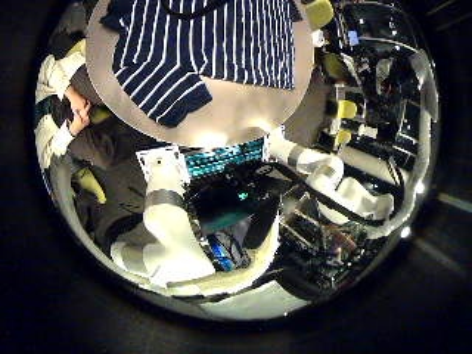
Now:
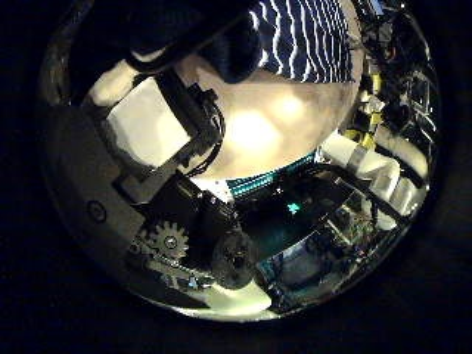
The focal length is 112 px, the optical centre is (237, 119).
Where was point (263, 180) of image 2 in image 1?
[215, 166]
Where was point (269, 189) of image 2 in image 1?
[220, 176]
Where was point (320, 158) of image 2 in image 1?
[268, 158]
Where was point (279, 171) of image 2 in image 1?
[229, 161]
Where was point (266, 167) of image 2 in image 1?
[212, 143]
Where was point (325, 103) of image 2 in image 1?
[260, 107]
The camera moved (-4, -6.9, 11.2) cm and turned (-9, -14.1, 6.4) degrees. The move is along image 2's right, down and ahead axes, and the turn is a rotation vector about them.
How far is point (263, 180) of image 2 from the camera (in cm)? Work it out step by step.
Same point in image 1: (215, 166)
Lens distortion: too large to triangulate
Depth ≈ 29.9 cm
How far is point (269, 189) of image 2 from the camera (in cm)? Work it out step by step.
Same point in image 1: (220, 176)
Lens distortion: too large to triangulate
Depth ≈ 31.5 cm
